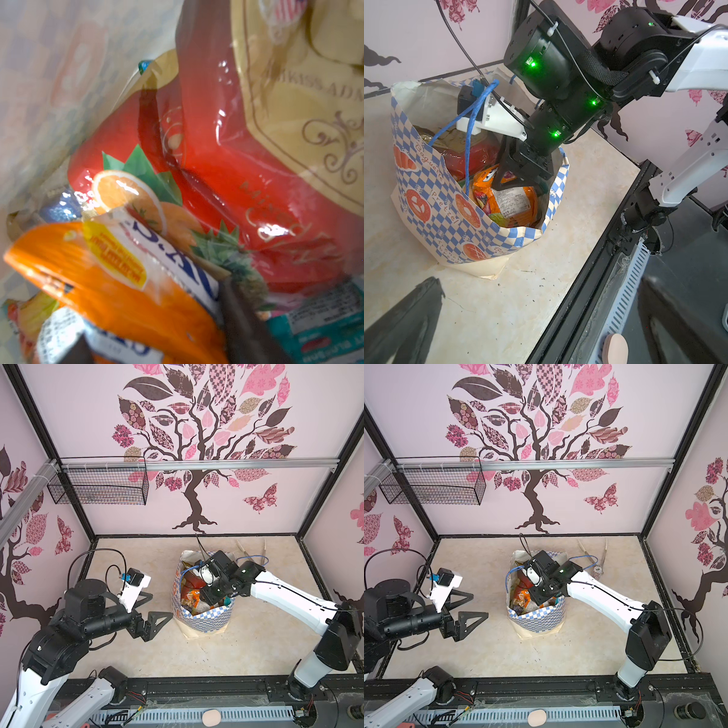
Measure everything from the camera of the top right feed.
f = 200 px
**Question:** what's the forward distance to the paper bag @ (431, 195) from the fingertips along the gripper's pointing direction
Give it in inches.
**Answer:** 6.5

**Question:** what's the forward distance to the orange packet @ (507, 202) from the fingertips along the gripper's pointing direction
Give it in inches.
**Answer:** 8.0

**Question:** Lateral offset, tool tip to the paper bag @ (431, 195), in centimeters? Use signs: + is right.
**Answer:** -13.4

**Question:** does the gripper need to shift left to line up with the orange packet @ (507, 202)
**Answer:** yes

